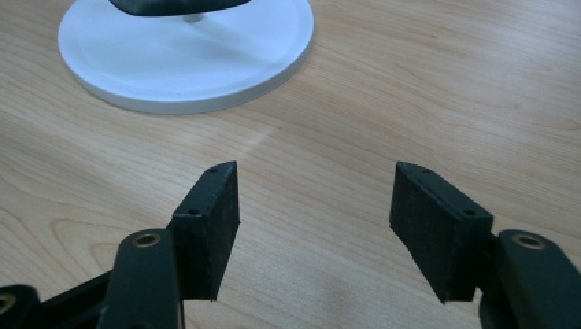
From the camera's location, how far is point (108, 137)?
7.60 inches

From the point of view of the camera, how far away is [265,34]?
24.3cm

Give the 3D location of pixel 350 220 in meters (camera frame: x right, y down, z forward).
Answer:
(0.034, 0.032, 0.168)

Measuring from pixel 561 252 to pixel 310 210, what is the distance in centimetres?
11.7

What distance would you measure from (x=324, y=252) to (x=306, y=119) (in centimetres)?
9.3

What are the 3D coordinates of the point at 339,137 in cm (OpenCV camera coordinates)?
(3.3, -1.8, 20.1)

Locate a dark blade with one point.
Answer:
(174,4)

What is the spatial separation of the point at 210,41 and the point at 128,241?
20.6 centimetres

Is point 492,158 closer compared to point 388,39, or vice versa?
point 492,158

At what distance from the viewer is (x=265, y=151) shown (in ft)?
0.631

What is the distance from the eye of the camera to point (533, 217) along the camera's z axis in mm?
174

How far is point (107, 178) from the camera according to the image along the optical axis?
0.176 metres

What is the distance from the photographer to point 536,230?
16.9 cm

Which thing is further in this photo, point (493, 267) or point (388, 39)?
point (388, 39)

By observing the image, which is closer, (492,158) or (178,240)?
(178,240)

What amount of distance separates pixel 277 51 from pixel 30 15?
8.89 inches

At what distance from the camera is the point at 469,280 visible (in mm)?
73

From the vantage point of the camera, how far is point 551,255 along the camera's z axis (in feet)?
0.203
